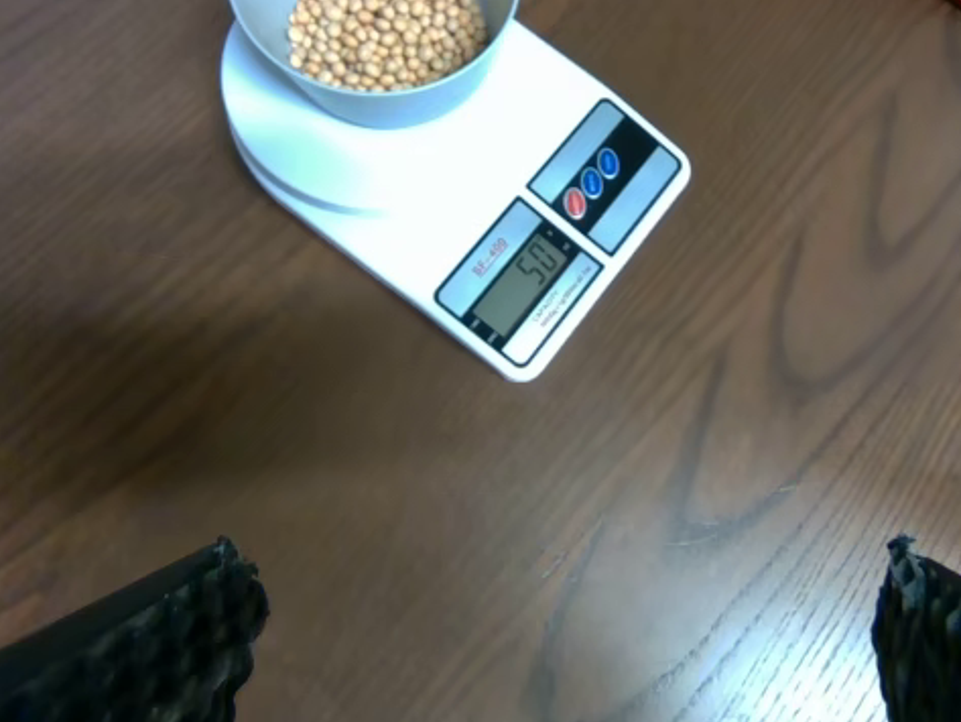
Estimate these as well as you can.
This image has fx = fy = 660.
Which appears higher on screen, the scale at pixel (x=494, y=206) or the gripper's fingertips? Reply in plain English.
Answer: The scale at pixel (x=494, y=206) is higher in the frame.
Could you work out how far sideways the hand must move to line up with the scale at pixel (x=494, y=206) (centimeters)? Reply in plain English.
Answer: Maybe 3.9 centimetres to the left.
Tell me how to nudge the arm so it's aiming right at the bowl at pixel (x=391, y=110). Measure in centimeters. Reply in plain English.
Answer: You'd go 7.8 centimetres to the left and 4.3 centimetres up.
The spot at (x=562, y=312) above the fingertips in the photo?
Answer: Yes.
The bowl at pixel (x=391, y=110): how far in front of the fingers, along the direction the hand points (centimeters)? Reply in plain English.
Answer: 22.8 centimetres or so.
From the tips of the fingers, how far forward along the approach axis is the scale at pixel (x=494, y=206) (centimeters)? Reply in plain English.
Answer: 25.4 centimetres ahead.
